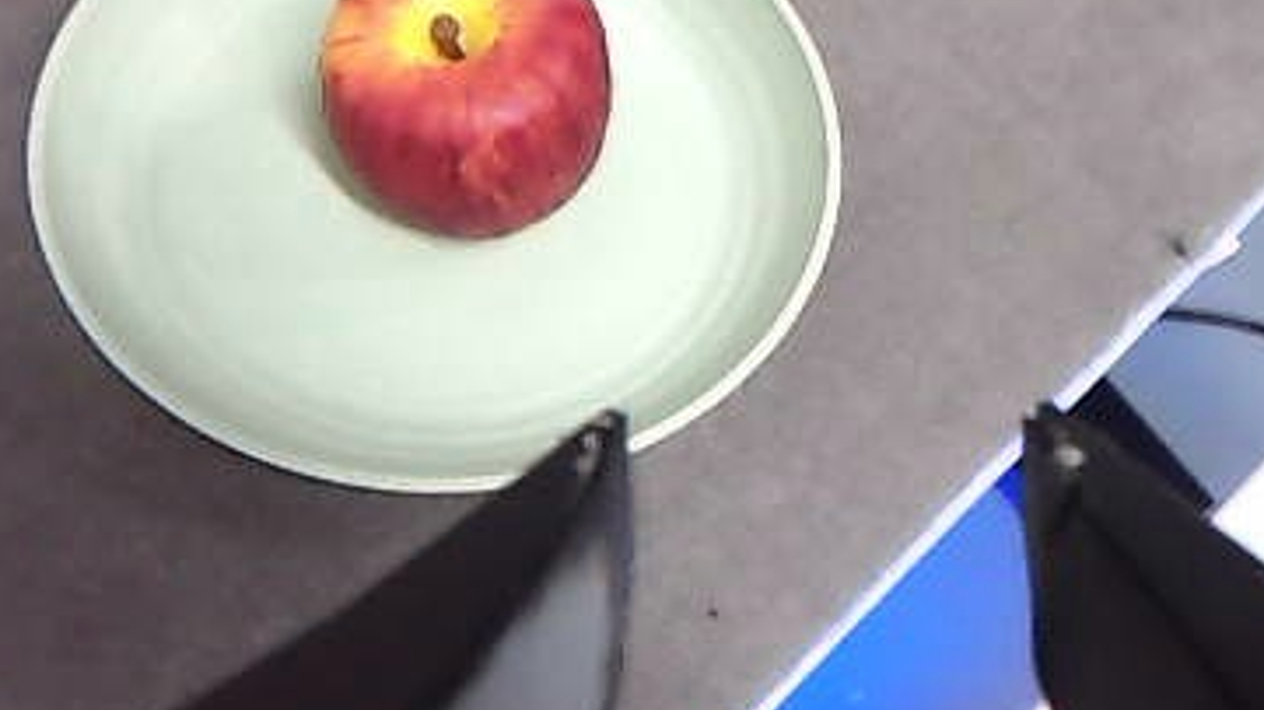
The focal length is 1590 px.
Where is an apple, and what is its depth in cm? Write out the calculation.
Pixel: (463, 50)
Edges: (323, 83), (610, 83)
Apparent span = 610 − 323 = 287 px
Real span ≈ 6.6 cm
Depth = focal length × real span ÷ apparent span = 1590 × 6.6 ÷ 287 = 36.6 cm
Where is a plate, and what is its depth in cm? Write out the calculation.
Pixel: (330, 341)
Edges: (29, 162), (838, 162)
Apparent span = 838 − 29 = 809 px
Real span ≈ 19.5 cm
Depth = focal length × real span ÷ apparent span = 1590 × 19.5 ÷ 809 = 38.3 cm
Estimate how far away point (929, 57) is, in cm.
47.4
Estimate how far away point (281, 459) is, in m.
0.354
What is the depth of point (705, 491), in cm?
38.9
